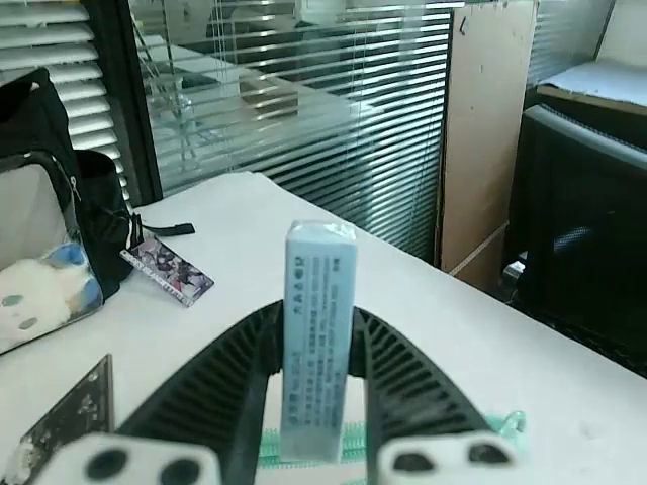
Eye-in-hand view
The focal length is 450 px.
[request] Along whichever side is longest, how long is the small card? Give it in centimetres. A rough figure will do.
[reply] 11 cm
[request] Guess how far the soft toy is from the lens. Give it in centimetres. A rough figure will do.
[reply] 47 cm
[request] Who is nearer to the camera, the black bag or the eraser?
[reply] the eraser
